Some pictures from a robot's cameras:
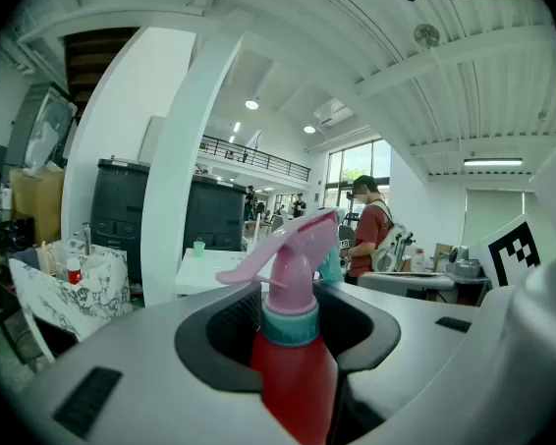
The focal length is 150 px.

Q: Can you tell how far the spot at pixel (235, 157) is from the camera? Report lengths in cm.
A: Estimated at 606 centimetres.
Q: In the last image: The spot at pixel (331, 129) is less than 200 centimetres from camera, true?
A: nope
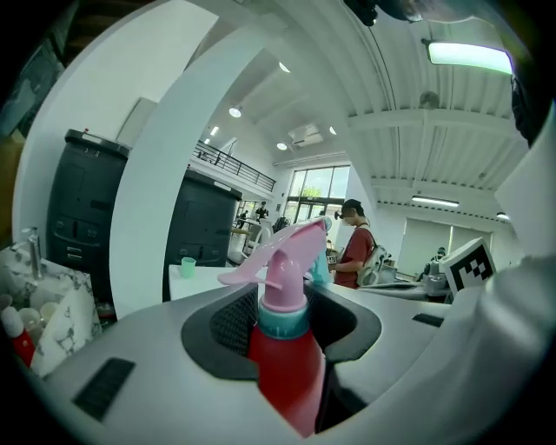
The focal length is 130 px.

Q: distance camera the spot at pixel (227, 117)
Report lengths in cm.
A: Close to 456 centimetres.
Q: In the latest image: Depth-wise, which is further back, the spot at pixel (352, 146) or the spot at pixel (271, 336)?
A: My answer is the spot at pixel (352, 146).
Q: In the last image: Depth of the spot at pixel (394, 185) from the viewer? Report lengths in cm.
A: 252 centimetres or so.
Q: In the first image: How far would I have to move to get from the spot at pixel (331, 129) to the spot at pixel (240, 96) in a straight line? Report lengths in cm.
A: Estimated: 415 centimetres.
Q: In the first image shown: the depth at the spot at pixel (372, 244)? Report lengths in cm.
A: That's 95 centimetres.
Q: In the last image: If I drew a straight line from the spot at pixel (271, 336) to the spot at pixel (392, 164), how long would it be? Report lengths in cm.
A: They're about 333 centimetres apart.
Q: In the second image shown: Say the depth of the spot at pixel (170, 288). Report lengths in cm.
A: Somewhere near 42 centimetres.
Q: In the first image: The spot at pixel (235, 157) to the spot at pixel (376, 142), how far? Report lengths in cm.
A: Roughly 590 centimetres in a straight line.
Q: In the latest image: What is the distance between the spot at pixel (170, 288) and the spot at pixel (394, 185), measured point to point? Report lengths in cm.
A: The distance is about 405 centimetres.
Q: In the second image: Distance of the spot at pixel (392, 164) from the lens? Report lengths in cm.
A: 209 centimetres from the camera.
